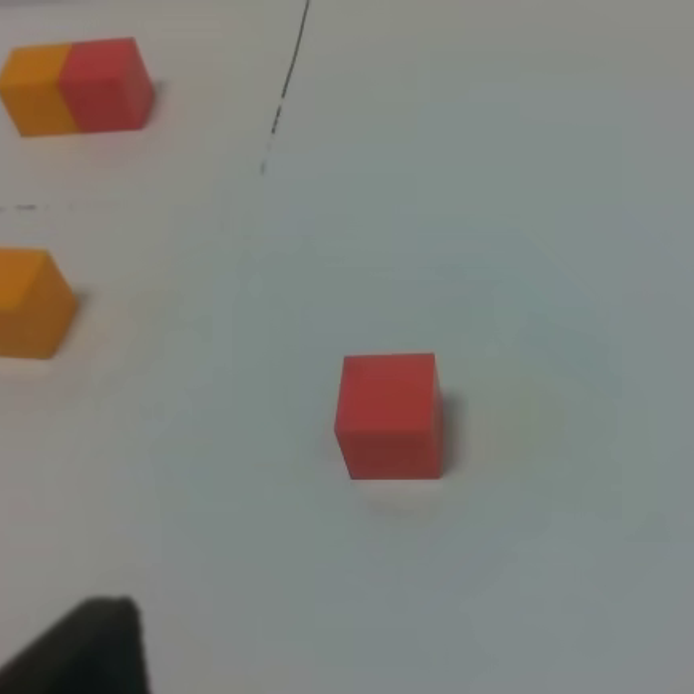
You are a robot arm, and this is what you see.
What is the current distance between the fingertips and the loose orange cube at pixel (10,301)?
[a] 40.7 cm
[b] 21.3 cm

[a]

My fingers vs the loose red cube at pixel (389,416): how far apart, left to right, in centimetres?

1.4 cm left

Is the loose red cube at pixel (389,416) still farther away than 20 cm along the line the tool tip is pointing?
[a] Yes
[b] No

[a]

